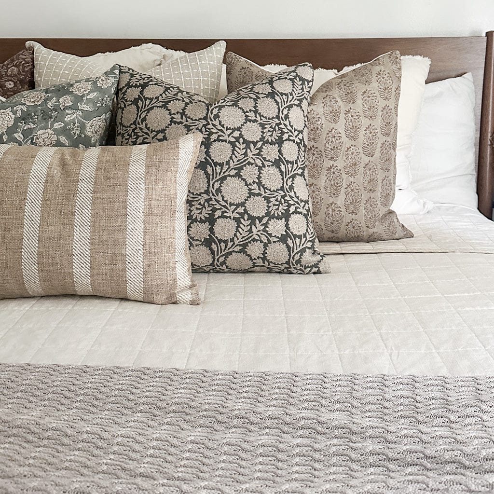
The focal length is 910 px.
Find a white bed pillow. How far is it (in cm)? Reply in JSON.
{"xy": [406, 131], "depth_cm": 263.2}
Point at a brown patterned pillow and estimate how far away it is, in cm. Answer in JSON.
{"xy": [350, 149], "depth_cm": 235.9}
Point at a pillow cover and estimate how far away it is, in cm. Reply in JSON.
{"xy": [237, 167], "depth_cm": 215.1}
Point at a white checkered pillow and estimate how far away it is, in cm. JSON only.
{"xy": [169, 72], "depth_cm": 241.9}
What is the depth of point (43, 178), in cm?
201.6
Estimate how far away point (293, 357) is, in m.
1.806
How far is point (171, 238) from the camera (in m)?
2.005
